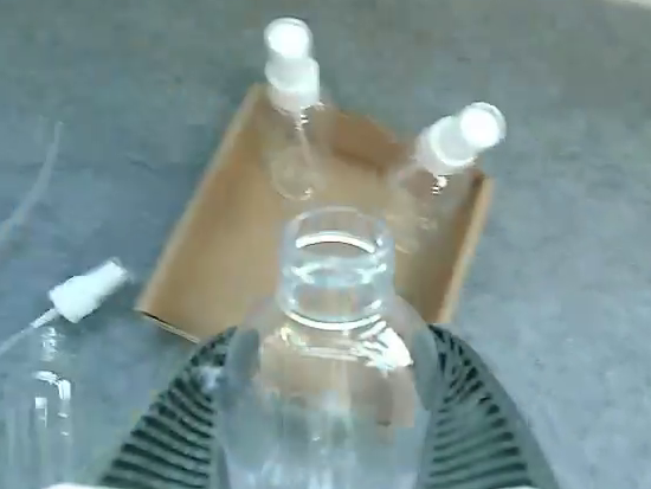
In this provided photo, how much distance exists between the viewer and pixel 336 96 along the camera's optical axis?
1.201 feet

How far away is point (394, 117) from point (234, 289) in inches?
6.19

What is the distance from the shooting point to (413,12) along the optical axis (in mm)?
386

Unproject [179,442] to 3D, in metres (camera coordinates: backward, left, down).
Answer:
(-0.085, 0.023, 0.031)

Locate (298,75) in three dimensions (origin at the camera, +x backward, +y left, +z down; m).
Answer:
(-0.231, 0.011, -0.073)

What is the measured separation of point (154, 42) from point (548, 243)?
29.9 cm

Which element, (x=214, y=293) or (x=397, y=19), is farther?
(x=397, y=19)

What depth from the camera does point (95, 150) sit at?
1.150ft

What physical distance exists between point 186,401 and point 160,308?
21.3 centimetres

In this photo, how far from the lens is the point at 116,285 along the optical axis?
31.6cm

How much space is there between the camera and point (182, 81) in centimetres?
36.7

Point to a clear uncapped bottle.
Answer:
(334,310)

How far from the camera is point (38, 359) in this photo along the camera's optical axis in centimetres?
31.3

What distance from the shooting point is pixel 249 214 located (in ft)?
1.112

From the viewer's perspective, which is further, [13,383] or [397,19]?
[397,19]

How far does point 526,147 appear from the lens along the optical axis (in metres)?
0.360

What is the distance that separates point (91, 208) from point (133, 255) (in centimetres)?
4.1

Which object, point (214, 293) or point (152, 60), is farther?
point (152, 60)
